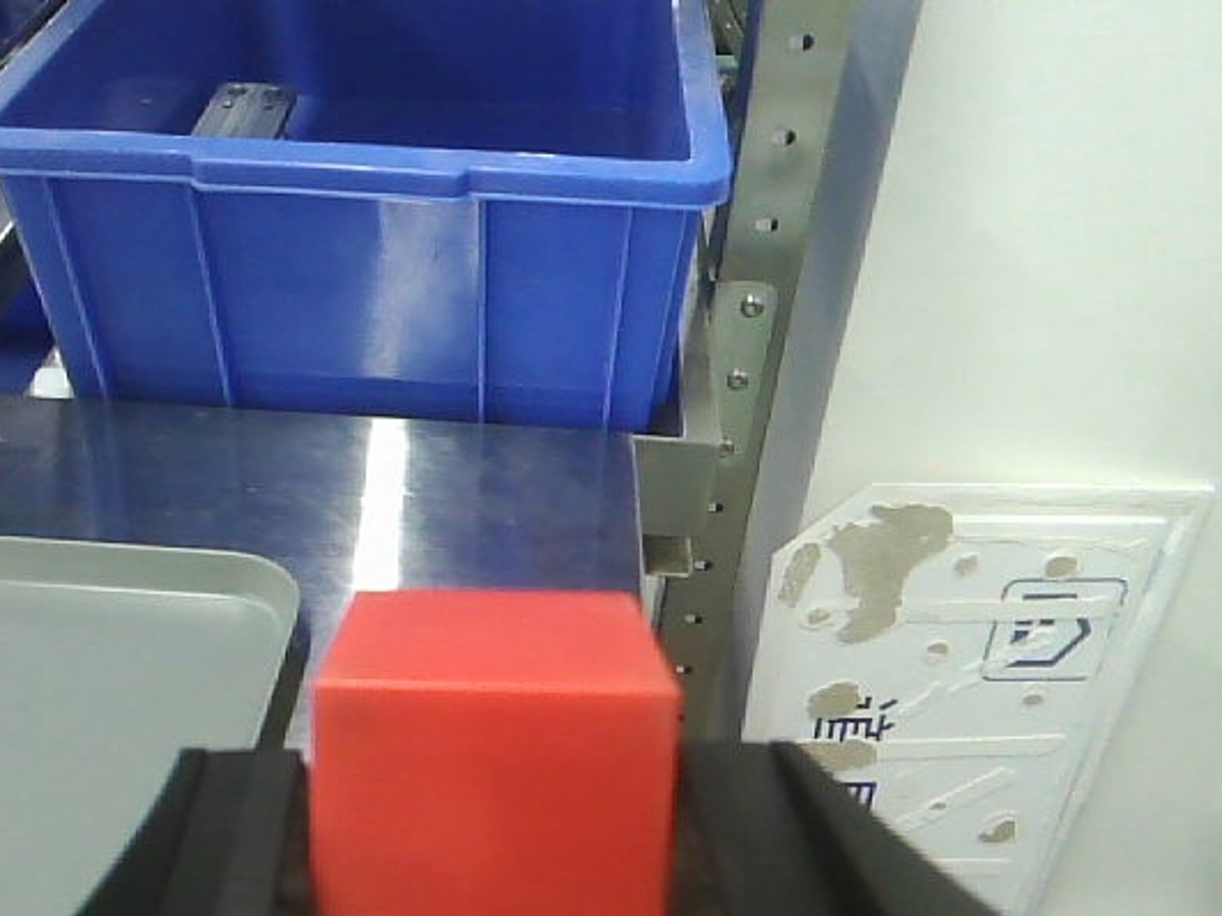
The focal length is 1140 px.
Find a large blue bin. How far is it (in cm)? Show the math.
Pixel: (463, 235)
Edges: (14, 214), (698, 214)
Apparent size = 698 - 14 = 684 px
Actual size ≈ 31.2 cm
Depth = focal length * actual size / apparent size = 1140 * 31.2 / 684 = 52.0 cm
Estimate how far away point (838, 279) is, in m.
0.773
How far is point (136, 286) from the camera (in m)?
0.552
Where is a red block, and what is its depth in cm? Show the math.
Pixel: (493, 726)
Edges: (311, 797), (670, 806)
Apparent size = sqrt((670 - 311)^2 + (806 - 797)^2) = 359 px
Actual size ≈ 3.2 cm
Depth = focal length * actual size / apparent size = 1140 * 3.2 / 359 = 10.2 cm
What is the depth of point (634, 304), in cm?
54.1
